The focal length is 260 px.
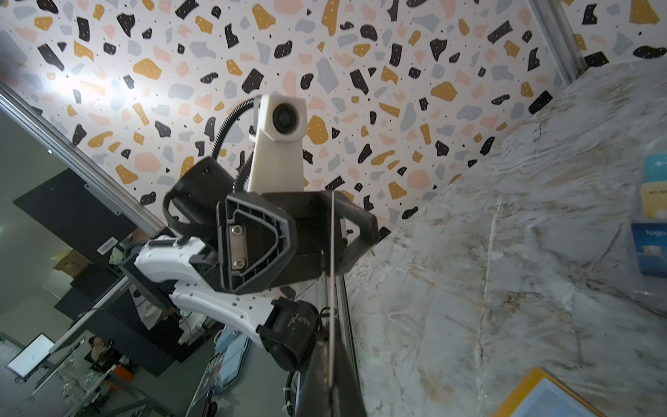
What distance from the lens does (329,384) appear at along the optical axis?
7.3 centimetres

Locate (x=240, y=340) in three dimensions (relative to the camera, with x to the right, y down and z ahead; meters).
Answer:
(-0.280, 0.373, 0.777)

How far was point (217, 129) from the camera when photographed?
645 mm

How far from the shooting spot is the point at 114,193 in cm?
65.2

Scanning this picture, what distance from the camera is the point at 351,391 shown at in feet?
0.227

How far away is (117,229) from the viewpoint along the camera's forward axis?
0.752 metres

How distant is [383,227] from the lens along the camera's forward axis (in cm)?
73.2

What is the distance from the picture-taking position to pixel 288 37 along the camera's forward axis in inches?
23.40

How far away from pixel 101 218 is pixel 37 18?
454mm

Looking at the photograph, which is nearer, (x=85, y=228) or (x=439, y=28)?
(x=439, y=28)

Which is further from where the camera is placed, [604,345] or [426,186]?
[426,186]

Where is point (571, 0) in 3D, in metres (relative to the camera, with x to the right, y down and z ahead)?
(0.484, -0.396, 0.532)

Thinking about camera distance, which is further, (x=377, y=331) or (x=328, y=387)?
(x=377, y=331)

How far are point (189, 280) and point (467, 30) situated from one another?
0.731 m

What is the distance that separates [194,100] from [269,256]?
62.8cm

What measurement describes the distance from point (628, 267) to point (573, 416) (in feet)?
0.529

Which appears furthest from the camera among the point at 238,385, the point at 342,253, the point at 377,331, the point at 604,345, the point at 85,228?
the point at 85,228

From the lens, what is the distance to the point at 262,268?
6.11 inches

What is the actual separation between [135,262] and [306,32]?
21.92 inches

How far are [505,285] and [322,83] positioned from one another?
1.755 ft

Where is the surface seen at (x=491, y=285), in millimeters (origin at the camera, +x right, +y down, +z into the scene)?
(224, 102, 370)

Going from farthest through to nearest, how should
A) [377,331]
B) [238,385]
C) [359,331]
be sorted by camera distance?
[238,385] → [359,331] → [377,331]

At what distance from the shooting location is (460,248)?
0.459m
